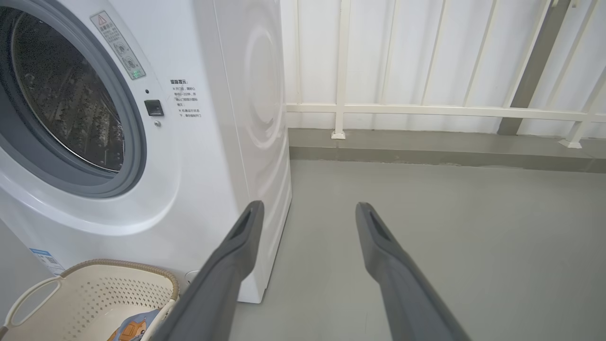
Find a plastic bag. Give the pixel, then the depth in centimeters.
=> I can't spot any plastic bag.
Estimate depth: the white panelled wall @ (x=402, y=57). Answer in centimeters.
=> approx. 91.2 centimeters
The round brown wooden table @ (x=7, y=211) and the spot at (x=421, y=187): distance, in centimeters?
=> The camera can't see the round brown wooden table from here.
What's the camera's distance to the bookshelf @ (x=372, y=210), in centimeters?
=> This image doesn't seem to have a bookshelf in it.
